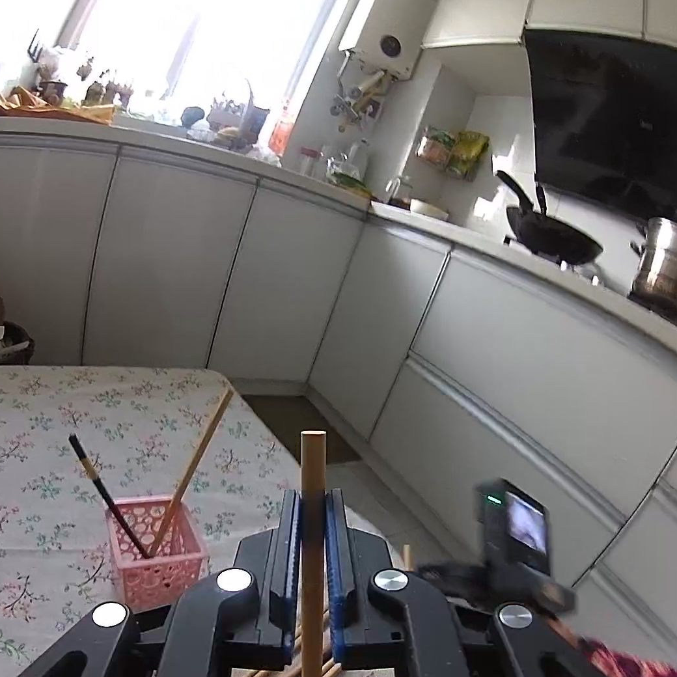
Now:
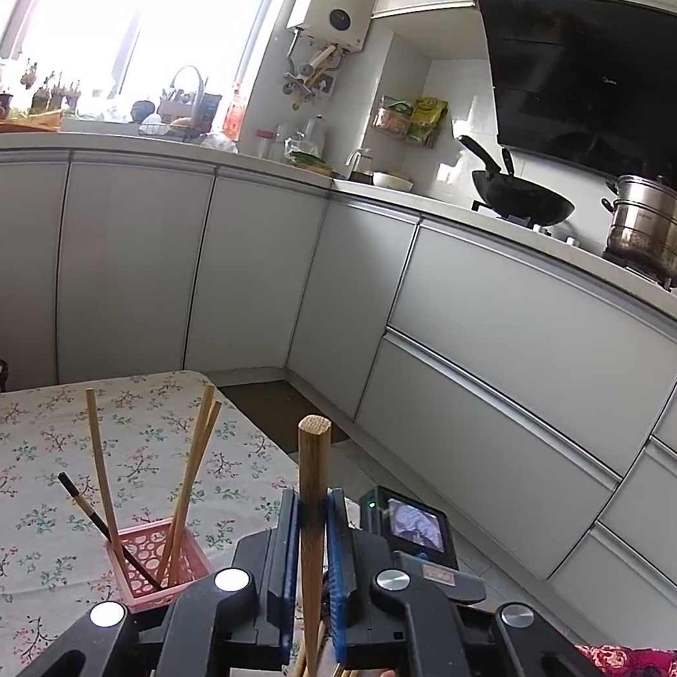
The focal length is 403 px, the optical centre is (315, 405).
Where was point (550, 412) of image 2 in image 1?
[560, 449]
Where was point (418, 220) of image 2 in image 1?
[449, 249]
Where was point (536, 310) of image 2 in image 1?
[556, 346]
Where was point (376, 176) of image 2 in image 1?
[414, 203]
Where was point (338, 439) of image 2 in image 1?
[349, 458]
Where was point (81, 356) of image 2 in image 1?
[107, 343]
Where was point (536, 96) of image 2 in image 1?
[576, 137]
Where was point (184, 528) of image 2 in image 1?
[180, 504]
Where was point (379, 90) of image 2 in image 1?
[423, 119]
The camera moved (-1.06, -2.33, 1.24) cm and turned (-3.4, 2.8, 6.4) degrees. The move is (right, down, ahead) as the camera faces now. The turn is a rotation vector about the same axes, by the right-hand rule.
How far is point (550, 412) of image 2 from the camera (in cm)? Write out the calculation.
Same point in image 1: (560, 449)
Lens distortion: too large to triangulate
Depth ≈ 74.9 cm
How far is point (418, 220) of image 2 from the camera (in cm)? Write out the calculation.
Same point in image 1: (449, 249)
Lens distortion: too large to triangulate
Depth ≈ 93.7 cm
